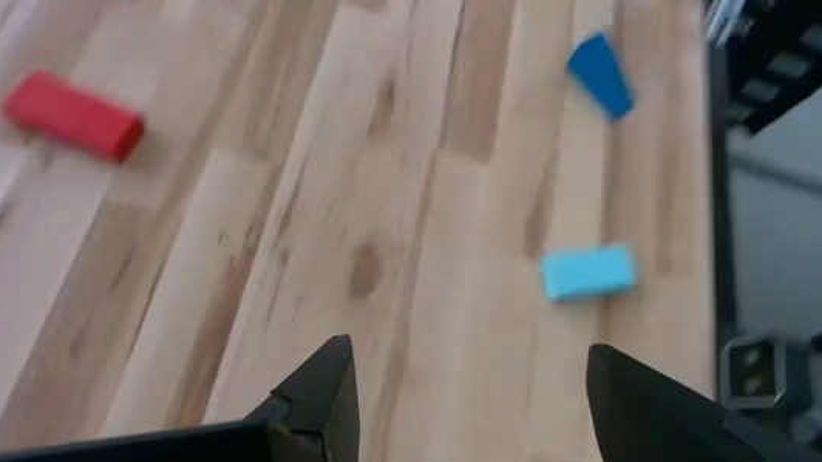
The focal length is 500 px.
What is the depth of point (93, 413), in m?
0.244
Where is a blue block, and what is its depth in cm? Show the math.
Position in the image: (583, 272)
Opposite edges: (543, 278), (634, 266)
Size in the image = √((634 − 543)² + (278 − 266)²) = 92 px
Actual size ≈ 6.2 cm
Distance from the camera = focal length × actual size ÷ size in the image = 500 × 6.2 ÷ 92 = 33.7 cm
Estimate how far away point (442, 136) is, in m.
0.347
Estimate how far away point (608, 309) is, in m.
0.338
